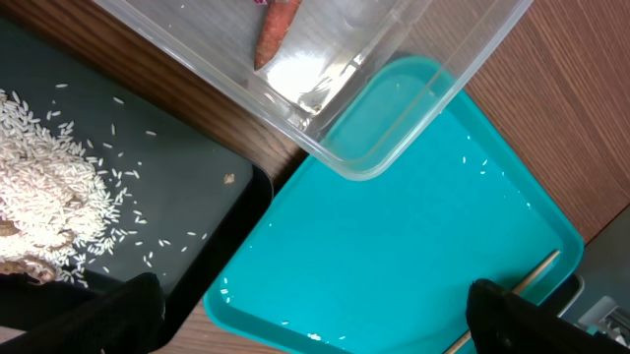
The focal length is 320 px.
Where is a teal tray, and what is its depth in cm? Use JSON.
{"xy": [361, 257], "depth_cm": 33.1}
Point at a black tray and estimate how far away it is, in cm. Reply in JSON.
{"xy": [189, 202], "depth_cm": 25.5}
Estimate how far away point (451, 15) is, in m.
0.26
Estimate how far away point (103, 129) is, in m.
0.22
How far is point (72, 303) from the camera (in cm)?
25.2
